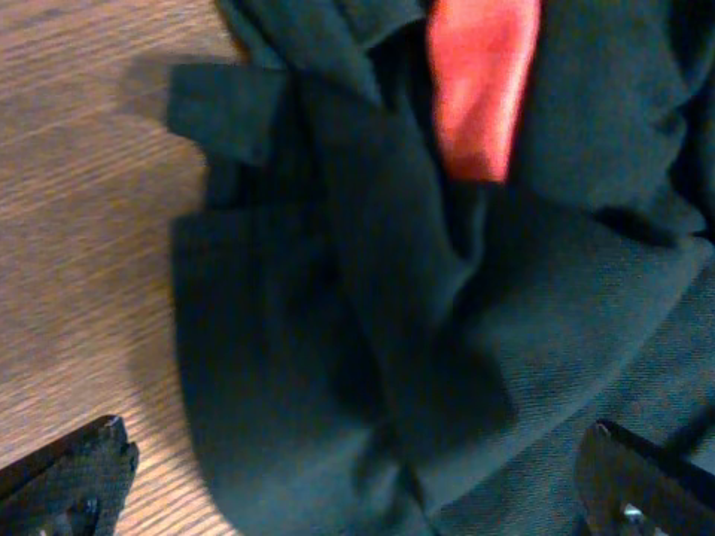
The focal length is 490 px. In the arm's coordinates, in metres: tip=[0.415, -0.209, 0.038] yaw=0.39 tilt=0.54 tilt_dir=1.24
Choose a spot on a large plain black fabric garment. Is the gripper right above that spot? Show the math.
Large plain black fabric garment: at (428, 319)
Going straight down, the gripper lands at: (318, 409)
Error right in the image ≈ 0.021 m
Error up in the image ≈ 0.023 m
Image right, in the arm's axes = (cos(yaw), sin(yaw)) = (cos(0.39), sin(0.39)) = (0.925, 0.380)
Image up, in the arm's axes = (-sin(yaw), cos(yaw)) = (-0.380, 0.925)
Move = error right × image right + error up × image up = 0.021 × (0.925, 0.380) + 0.023 × (-0.380, 0.925) = (0.011, 0.029) m
Target = tip + move = (0.415, -0.209) + (0.011, 0.029) = (0.426, -0.180) m
Length of the move = √(0.011² + 0.029²) = 0.031 m
Lined up (within 0.02 m)? 0.031 ≥ 0.02, so no
